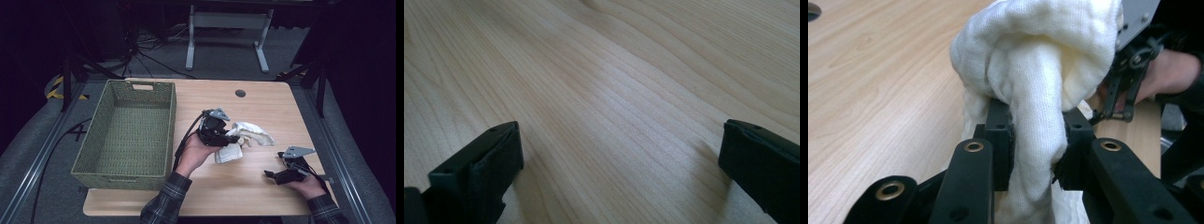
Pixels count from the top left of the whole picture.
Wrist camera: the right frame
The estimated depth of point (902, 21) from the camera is 339mm.
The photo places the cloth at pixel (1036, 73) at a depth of 85mm.
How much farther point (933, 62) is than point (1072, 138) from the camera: 225mm.
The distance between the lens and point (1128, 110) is 247mm.
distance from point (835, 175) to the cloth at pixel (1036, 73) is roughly 215mm
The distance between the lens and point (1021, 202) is 83mm.
